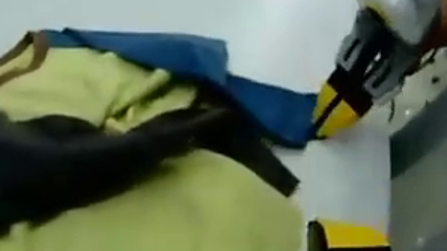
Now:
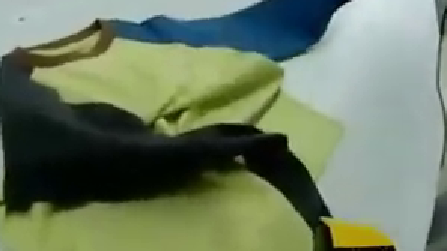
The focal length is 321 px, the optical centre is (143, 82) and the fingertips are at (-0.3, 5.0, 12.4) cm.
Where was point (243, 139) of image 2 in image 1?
[191, 121]
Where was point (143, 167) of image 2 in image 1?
[105, 168]
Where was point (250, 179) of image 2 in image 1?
[206, 156]
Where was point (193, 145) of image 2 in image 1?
[146, 137]
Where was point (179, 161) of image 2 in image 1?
[137, 155]
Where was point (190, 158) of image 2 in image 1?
[146, 150]
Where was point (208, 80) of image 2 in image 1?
[145, 73]
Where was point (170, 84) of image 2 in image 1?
[111, 85]
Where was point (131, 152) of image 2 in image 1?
[90, 156]
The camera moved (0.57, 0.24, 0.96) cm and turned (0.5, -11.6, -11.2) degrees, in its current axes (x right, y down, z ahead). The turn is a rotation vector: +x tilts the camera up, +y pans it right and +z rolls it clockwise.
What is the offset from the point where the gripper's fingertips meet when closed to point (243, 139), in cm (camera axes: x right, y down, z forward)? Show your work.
Match in image 1: (191, 121)
Lens distortion: small
Without the rotation = (191, 121) rotated by (-0.5, 11.6, 11.2) degrees = (251, 141)
Shift in x = 251 - 243 = 8 px, too small to triangulate
Estimated depth ≈ 22.7 cm
Right of the camera ≈ 7.4 cm
Down from the camera ≈ 4.2 cm
Offset = (right, down, depth) - fingertips = (7.4, 4.2, 22.7) - (-0.3, 5.0, 12.4) = (7.7, -0.8, 10.3) cm
Between the fingers? no
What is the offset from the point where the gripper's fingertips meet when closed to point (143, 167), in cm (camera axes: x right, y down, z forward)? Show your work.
Match in image 1: (105, 168)
Lens distortion: too large to triangulate
Estimated depth ≈ 21.8 cm
Right of the camera ≈ 0.0 cm
Down from the camera ≈ 6.0 cm
Offset = (right, down, depth) - fingertips = (0.0, 6.0, 21.8) - (-0.3, 5.0, 12.4) = (0.3, 1.0, 9.4) cm
Between the fingers? no
